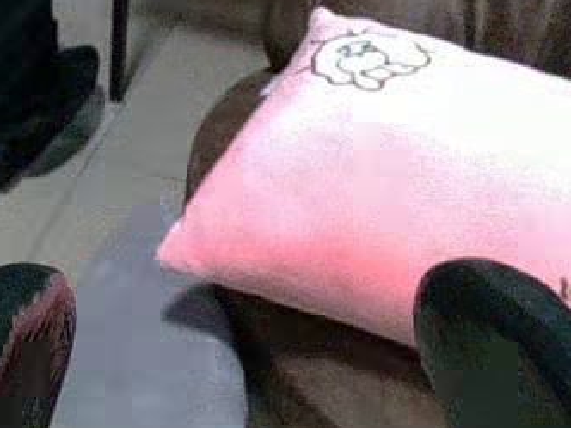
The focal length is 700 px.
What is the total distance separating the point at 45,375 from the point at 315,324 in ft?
1.520

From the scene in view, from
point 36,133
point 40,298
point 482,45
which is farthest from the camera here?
point 36,133

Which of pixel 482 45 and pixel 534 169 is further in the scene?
pixel 482 45

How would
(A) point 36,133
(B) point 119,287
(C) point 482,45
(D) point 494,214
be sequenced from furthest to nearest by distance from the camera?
(A) point 36,133
(C) point 482,45
(B) point 119,287
(D) point 494,214

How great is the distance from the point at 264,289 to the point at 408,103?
0.167 m

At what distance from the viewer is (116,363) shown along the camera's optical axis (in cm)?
55.7

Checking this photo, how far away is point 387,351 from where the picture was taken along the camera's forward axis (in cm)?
52.3

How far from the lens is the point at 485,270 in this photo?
9.4 centimetres

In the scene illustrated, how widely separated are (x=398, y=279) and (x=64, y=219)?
0.711 meters

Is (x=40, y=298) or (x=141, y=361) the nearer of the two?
(x=40, y=298)

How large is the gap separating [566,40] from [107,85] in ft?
2.638

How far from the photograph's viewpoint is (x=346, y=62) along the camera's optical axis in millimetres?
537

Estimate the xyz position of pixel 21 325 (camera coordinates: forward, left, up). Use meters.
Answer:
(0.076, 0.030, -0.013)

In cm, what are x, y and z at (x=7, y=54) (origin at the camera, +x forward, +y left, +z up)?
(98.7, 40.8, 23.6)

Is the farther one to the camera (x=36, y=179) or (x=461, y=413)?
(x=36, y=179)

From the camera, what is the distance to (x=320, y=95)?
1.701 ft

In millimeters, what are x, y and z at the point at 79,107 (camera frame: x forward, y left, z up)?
(1134, 342, 177)

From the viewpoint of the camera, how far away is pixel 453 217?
18.49 inches

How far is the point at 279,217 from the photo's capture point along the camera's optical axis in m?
0.486

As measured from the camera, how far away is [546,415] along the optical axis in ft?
0.247

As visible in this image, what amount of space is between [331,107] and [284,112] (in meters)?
0.033

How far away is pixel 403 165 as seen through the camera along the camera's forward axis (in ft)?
1.603

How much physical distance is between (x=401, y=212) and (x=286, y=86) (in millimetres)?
137
